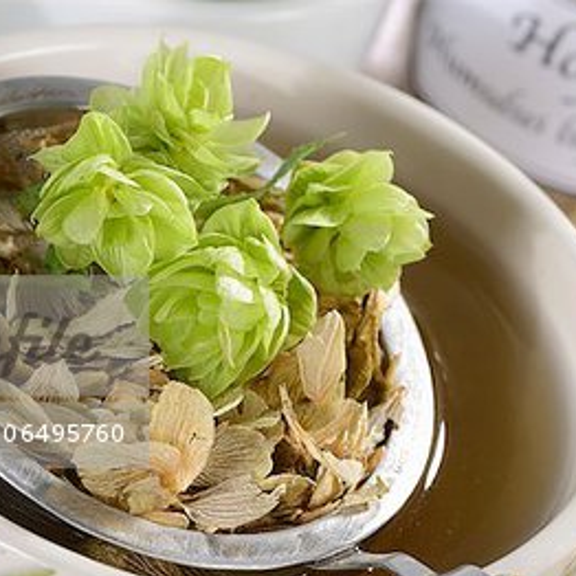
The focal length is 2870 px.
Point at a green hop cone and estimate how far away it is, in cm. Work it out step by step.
Location: (229, 302)
Endpoints: (192, 383), (264, 214)
Apparent size = sqrt((264 - 192)^2 + (383 - 214)^2) = 184 px
True size: about 2.7 cm
Depth = focal length * true size / apparent size = 2870 * 2.7 / 184 = 42.1 cm
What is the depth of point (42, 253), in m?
0.442
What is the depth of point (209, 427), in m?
0.421
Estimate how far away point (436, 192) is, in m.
0.496
